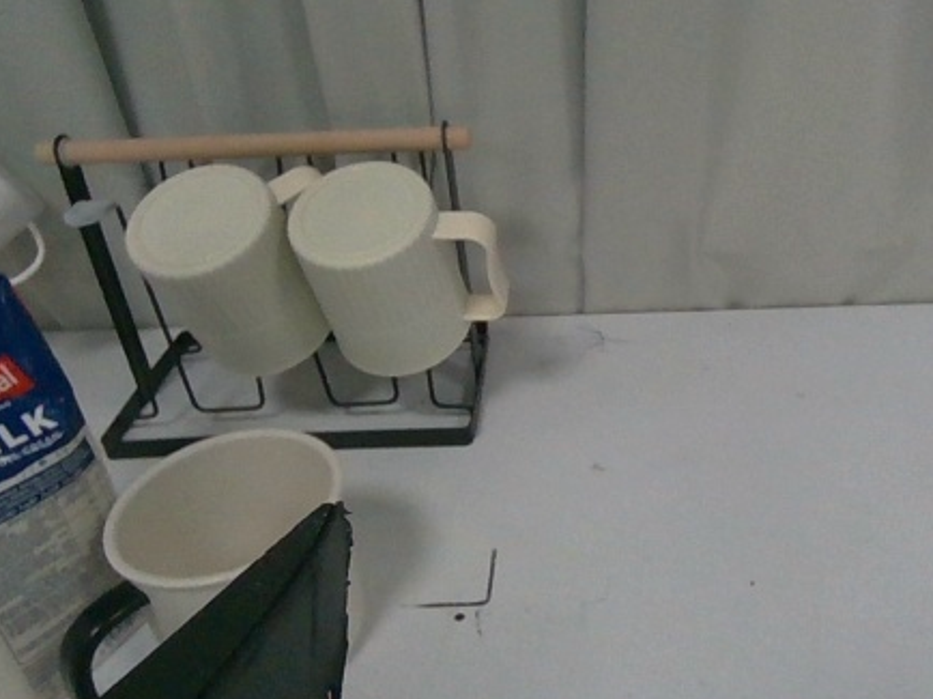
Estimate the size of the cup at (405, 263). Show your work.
Physical size ≈ 11.5 cm
Opposite edges: (358, 165), (448, 353)
Size in pixels = sqrt((448 - 358)^2 + (353 - 165)^2) = 208 px
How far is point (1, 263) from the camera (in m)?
0.551
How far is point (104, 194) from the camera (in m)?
0.520
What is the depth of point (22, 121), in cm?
52.9
